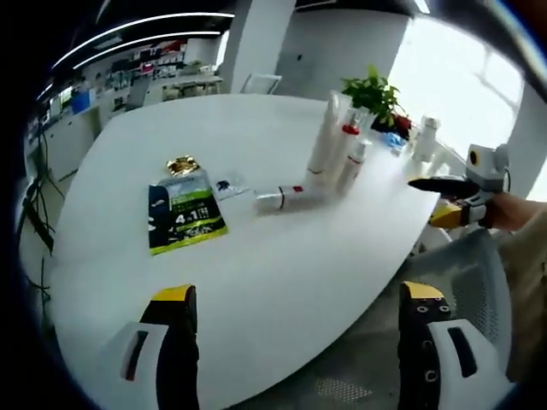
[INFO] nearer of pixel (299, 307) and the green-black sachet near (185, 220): Pixel (299, 307)
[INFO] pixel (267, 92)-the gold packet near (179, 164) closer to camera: The gold packet near (179, 164)
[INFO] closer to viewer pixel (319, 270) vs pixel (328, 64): Pixel (319, 270)
